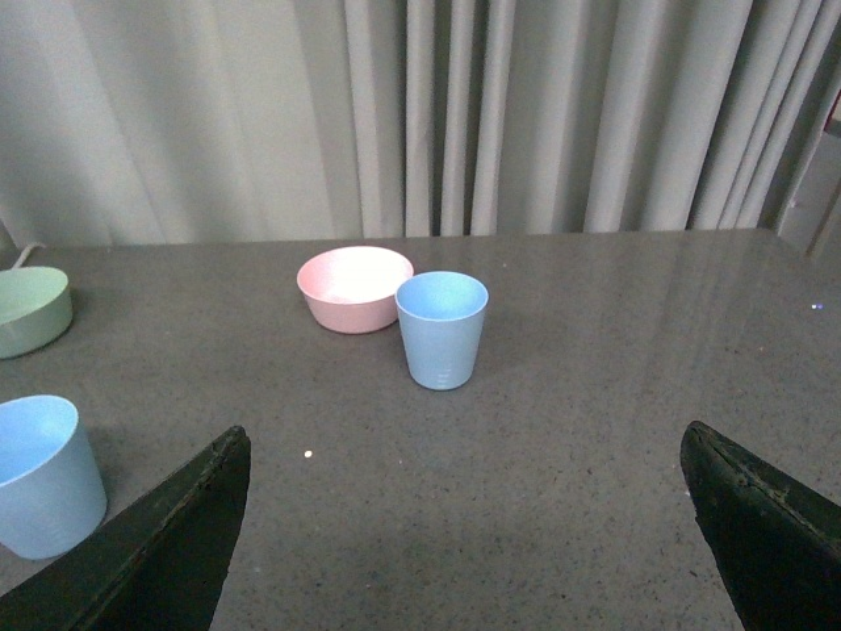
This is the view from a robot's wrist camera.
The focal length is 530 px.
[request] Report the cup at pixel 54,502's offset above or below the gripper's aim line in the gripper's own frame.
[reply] down 17.9 cm
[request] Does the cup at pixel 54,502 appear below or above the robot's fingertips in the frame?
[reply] below
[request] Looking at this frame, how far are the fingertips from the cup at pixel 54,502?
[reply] 32.0 cm
